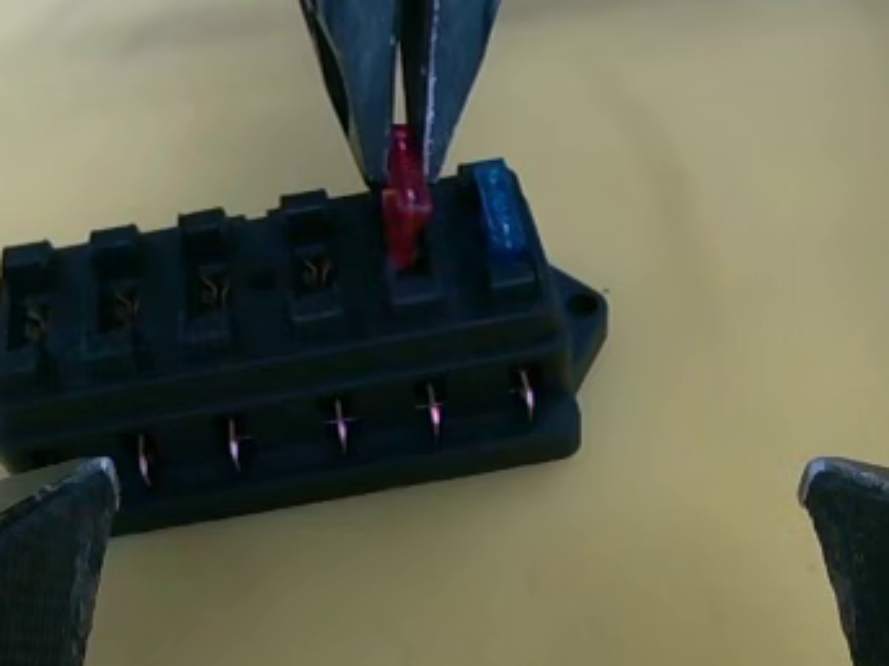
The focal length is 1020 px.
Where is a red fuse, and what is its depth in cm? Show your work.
Pixel: (404, 220)
Opposite edges: (405, 125), (405, 269)
Apparent size = 269 - 125 = 144 px
Physical size ≈ 2.1 cm
Depth = focal length * physical size / apparent size = 1020 * 2.1 / 144 = 14.9 cm
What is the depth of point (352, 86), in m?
0.141
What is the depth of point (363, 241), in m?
0.157
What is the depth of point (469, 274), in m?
0.150
